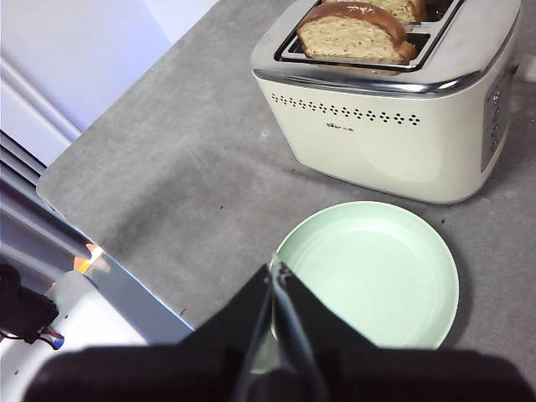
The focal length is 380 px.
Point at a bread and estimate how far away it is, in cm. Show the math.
Location: (350, 31)
Edges: (297, 28), (405, 33)
Span in the image = √((405 − 297)² + (33 − 28)²) = 108 px
True span ≈ 9.9 cm
Distance = focal length × true span ÷ span in the image = 380 × 9.9 ÷ 108 = 34.8 cm
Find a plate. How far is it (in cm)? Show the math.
Location: (374, 263)
Edges: (313, 214), (451, 324)
Span in the image = √((451 − 313)² + (324 − 214)²) = 176 px
True span ≈ 18.8 cm
Distance = focal length × true span ÷ span in the image = 380 × 18.8 ÷ 176 = 40.6 cm
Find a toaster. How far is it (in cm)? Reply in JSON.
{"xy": [415, 129], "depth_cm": 34.0}
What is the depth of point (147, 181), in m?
0.66
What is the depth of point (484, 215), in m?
0.41
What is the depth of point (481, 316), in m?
0.35
